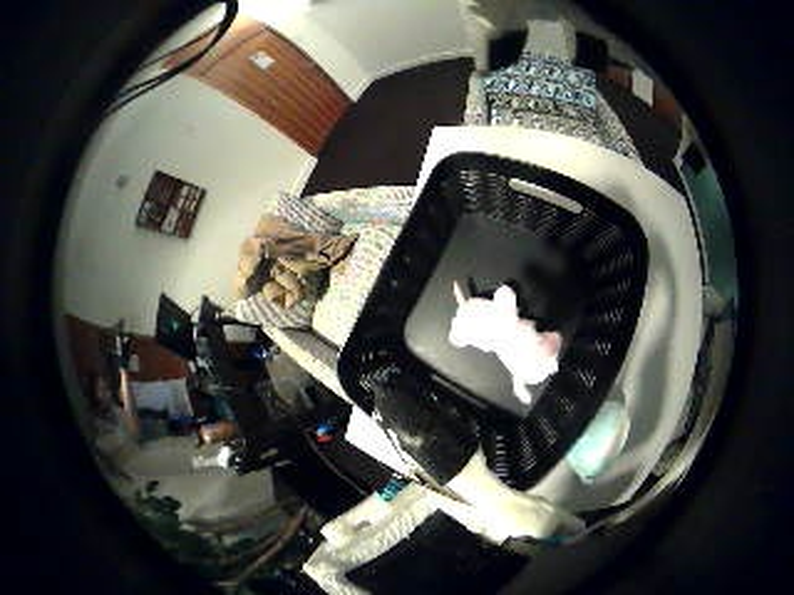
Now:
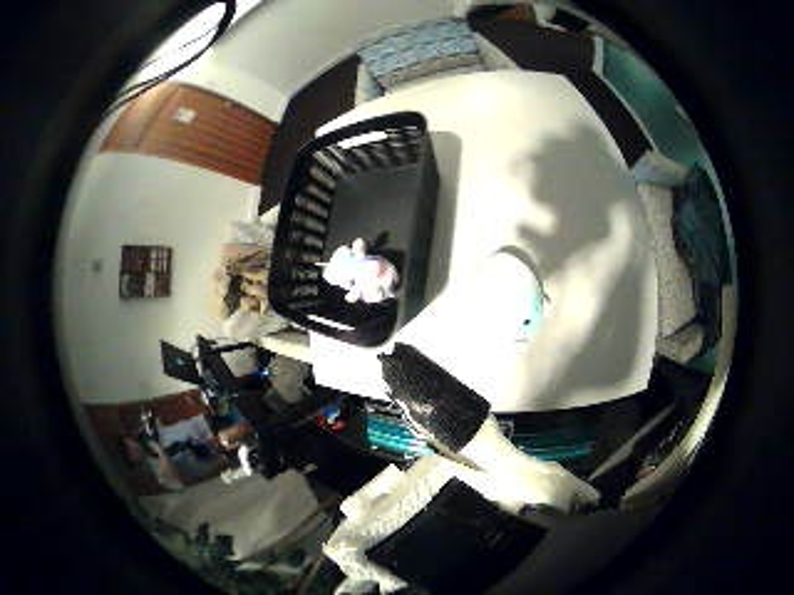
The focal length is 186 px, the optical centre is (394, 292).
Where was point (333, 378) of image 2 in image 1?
[373, 446]
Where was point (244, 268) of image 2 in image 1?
[279, 251]
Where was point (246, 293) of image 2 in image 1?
[275, 281]
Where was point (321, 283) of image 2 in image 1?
[398, 342]
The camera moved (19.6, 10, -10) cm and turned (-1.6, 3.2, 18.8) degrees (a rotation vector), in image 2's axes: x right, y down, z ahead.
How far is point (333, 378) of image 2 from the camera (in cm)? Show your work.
In image 1: (373, 446)
Lens distortion: too large to triangulate
Estimated depth ≈ 43.0 cm
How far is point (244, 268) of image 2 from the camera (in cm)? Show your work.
In image 1: (279, 251)
Lens distortion: too large to triangulate
Estimated depth ≈ 75.1 cm
